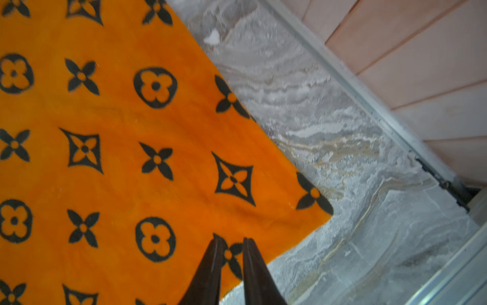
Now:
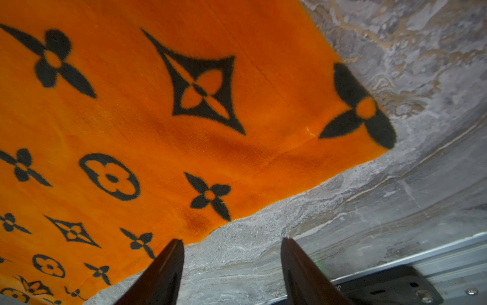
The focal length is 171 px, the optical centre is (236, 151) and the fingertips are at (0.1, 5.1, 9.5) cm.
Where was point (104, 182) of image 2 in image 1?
[146, 243]
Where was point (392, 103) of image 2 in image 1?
[328, 192]
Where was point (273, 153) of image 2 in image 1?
[271, 219]
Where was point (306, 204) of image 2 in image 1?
[297, 264]
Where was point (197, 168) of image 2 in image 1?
[224, 229]
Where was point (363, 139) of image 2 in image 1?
[317, 209]
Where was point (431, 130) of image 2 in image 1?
[352, 208]
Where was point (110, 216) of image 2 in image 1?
[133, 282]
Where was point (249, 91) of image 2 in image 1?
[259, 182]
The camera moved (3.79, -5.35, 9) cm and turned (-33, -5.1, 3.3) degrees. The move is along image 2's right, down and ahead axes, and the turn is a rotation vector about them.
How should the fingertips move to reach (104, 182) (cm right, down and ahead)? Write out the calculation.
Same point in image 1: (146, 243)
Lens distortion: small
Corrected for the turn = (146, 243) rotated by (33, 5.1, -3.3) degrees = (176, 139)
Parallax in x = 176 - 104 = 72 px
Pixels from centre = 176 - 236 = -60 px
Depth = (focal length * move right - pixels from centre * move ahead) / parallax = (171 * 3.79 - (-60) * 9) / 72 = (648.09 - (-540)) / 72 = 1188.09 / 72 = 16.5 cm
Right of the camera ~ -12.7 cm
Down from the camera ~ 2.8 cm
Offset = (right, down, depth) - fingertips = (-12.7, 2.8, 16.5) - (0.1, 5.1, 9.5) = (-12.8, -2.3, 7.0) cm
Would closing now pinch that exact spot? no
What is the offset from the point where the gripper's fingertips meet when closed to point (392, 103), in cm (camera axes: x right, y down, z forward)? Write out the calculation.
Same point in image 1: (328, 192)
Lens distortion: small
Corrected for the turn = (328, 192) rotated by (33, 5.1, -3.3) degrees = (353, 83)
Parallax in x = 353 - 392 = -39 px
Pixels from centre = 353 - 236 = 117 px
Depth = (focal length * move right - pixels from centre * move ahead) / parallax = (171 * 3.79 - 117 * 9) / (-39) = (648.09 - 1053) / (-39) = -404.91 / (-39) = 10.4 cm
Right of the camera ~ 9.6 cm
Down from the camera ~ -2.7 cm
Offset = (right, down, depth) - fingertips = (9.6, -2.7, 10.4) - (0.1, 5.1, 9.5) = (9.5, -7.8, 0.9) cm
Would closing now pinch that exact spot? no
